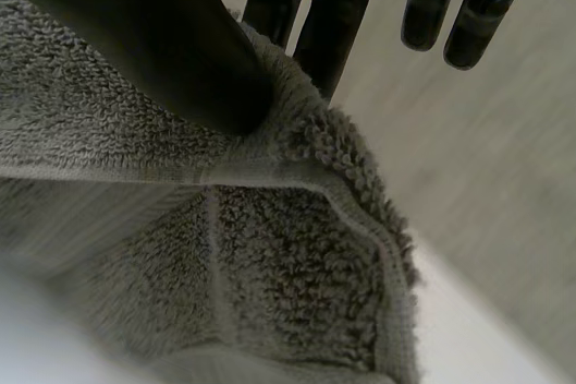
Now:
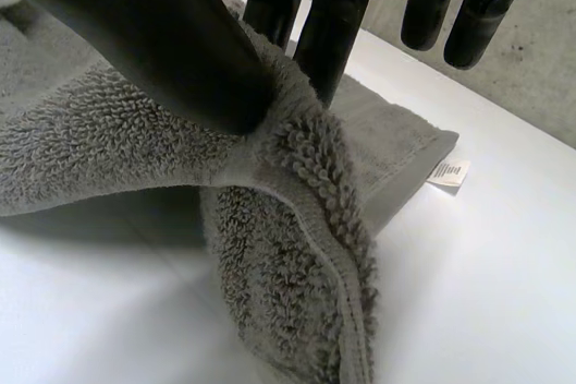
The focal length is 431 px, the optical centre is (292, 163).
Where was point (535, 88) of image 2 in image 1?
[438, 215]
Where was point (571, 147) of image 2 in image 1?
[462, 280]
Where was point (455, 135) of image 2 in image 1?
hidden
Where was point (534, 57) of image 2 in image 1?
[441, 185]
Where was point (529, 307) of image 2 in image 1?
out of view
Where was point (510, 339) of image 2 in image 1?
out of view
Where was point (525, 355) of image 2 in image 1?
out of view
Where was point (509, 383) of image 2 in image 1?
out of view
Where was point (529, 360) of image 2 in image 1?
out of view
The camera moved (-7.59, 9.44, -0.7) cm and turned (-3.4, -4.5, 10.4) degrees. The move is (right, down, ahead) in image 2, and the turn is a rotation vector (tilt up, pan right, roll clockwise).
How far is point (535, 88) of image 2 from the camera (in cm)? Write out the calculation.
Same point in image 1: (438, 215)
Lens distortion: small
With the camera's turn undone = (438, 215) rotated by (3.4, 4.5, -10.4) degrees = (481, 160)
Parallax in y = 160 - 88 = 72 px
Pixels from centre = 160 - 163 = -3 px
Depth = (focal length * move down - pixels from centre * move ahead) / parallax = (431 * 9.44 - (-3) * (-0.7)) / 72 = (4068.64 - 2.1) / 72 = 4066.54 / 72 = 56.5 cm
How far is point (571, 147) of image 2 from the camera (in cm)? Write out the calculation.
Same point in image 1: (462, 280)
Lens distortion: small
With the camera's turn undone = (462, 280) rotated by (3.4, 4.5, -10.4) degrees = (517, 221)
Parallax in y = 221 - 147 = 74 px
Pixels from centre = 221 - 163 = 58 px
Depth = (focal length * move down - pixels from centre * move ahead) / parallax = (431 * 9.44 - 58 * (-0.7)) / 74 = (4068.64 - (-40.6)) / 74 = 4109.24 / 74 = 55.5 cm
